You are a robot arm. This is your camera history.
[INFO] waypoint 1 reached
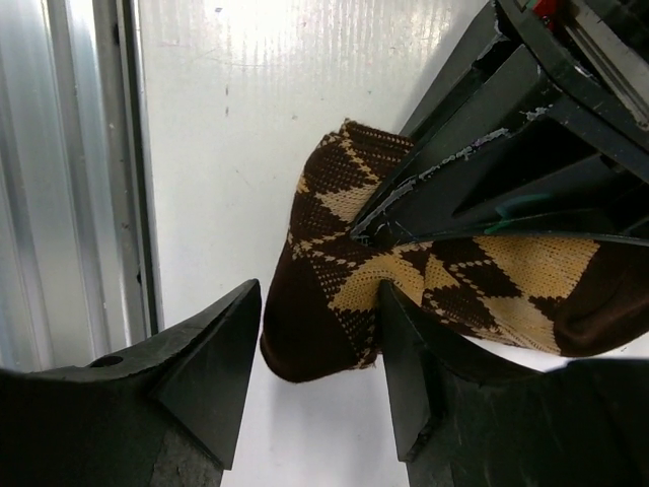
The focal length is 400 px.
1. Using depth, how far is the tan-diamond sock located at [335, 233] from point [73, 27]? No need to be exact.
approximately 13 centimeters
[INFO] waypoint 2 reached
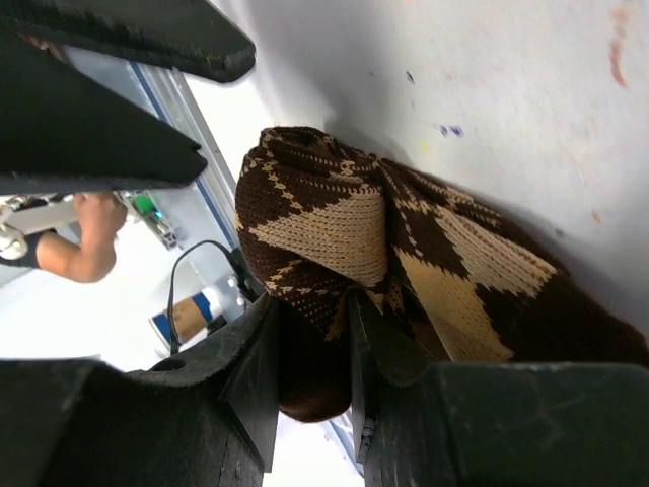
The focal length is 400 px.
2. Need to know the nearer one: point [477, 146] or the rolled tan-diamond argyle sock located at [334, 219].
point [477, 146]
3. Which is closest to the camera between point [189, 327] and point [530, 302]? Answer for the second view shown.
point [530, 302]
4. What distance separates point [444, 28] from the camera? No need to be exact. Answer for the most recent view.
approximately 8 centimeters
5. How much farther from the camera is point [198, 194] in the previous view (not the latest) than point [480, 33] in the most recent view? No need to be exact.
10 centimeters
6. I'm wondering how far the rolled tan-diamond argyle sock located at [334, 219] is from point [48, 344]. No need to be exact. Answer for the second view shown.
approximately 138 centimeters
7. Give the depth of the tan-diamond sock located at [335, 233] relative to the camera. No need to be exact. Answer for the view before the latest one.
approximately 15 centimeters
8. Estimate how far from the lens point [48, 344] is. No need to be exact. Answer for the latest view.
approximately 116 centimeters
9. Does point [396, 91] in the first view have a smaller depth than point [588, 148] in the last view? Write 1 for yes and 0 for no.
0
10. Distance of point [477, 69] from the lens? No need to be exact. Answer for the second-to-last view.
approximately 11 centimeters
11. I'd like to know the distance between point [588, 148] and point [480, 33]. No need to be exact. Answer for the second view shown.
approximately 3 centimeters
